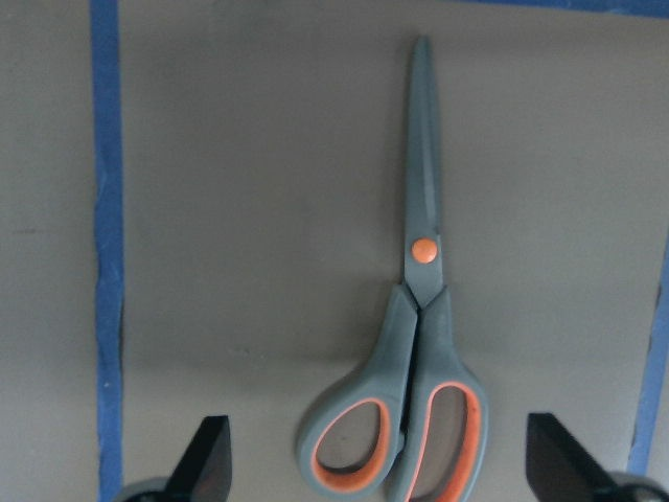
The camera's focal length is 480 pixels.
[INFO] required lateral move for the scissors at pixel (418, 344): Right.
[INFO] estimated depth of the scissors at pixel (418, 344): 8 inches.
